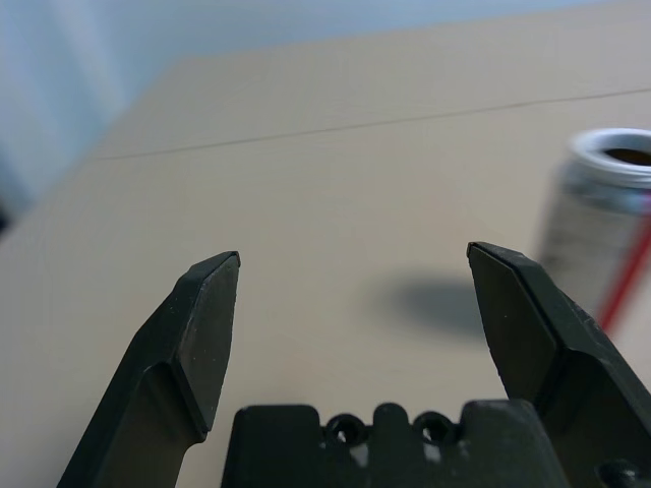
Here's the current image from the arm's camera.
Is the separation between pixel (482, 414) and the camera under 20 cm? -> yes
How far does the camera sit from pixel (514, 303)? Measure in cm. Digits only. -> 9.7
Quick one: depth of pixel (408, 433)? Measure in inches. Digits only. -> 2.4
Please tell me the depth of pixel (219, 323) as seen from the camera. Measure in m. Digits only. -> 0.104
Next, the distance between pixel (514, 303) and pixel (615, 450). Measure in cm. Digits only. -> 3.6
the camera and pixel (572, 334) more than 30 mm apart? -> yes
